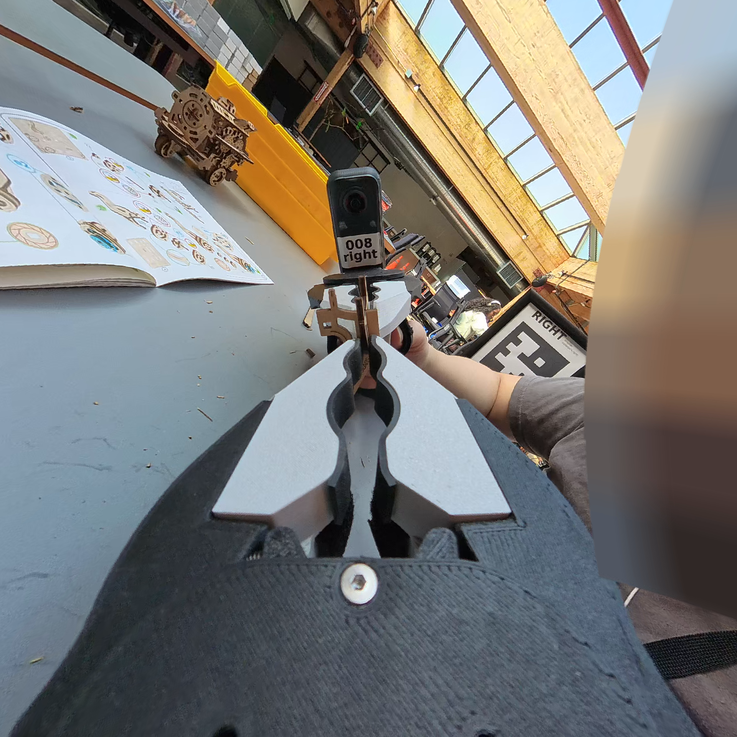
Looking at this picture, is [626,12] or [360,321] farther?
[626,12]

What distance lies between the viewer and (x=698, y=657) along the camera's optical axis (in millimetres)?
188

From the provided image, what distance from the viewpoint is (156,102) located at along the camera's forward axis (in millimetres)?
454

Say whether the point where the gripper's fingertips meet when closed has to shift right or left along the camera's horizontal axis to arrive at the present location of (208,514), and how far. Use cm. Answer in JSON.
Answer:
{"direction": "left", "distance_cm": 3.3}

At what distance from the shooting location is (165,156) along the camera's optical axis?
1.105ft

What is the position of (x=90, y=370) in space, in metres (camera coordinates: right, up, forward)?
(-0.116, -0.001, 0.129)

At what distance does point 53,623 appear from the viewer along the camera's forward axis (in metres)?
0.08

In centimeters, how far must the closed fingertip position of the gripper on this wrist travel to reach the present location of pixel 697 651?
27.8

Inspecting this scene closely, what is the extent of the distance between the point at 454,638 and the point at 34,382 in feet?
0.50

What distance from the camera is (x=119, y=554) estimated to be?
9.8 centimetres

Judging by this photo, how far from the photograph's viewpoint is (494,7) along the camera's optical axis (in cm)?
317.3

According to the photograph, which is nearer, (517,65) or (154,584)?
(154,584)

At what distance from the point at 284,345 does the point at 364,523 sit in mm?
153

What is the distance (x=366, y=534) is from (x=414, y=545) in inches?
1.19

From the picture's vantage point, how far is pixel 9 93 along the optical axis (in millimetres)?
209

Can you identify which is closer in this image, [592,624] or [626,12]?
[592,624]

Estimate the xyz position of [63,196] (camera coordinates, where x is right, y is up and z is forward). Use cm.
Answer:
(-15.9, 8.9, 16.1)

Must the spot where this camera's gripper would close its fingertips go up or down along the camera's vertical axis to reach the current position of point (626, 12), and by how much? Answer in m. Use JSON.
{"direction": "up", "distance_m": 4.104}

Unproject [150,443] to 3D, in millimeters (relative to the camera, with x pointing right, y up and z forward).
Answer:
(-90, -31, 127)

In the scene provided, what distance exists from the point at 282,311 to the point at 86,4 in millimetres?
4806

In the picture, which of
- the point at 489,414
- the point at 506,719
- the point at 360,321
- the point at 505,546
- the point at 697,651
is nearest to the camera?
the point at 506,719

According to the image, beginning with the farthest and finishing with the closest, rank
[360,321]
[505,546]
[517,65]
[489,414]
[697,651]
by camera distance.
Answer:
[517,65] > [489,414] > [697,651] > [360,321] > [505,546]

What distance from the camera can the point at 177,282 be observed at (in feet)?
0.69

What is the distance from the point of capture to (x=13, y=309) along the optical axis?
12.2cm

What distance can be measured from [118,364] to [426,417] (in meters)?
0.14

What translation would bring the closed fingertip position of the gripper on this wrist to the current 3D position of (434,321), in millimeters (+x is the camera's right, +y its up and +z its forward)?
(847, 590, 3822)
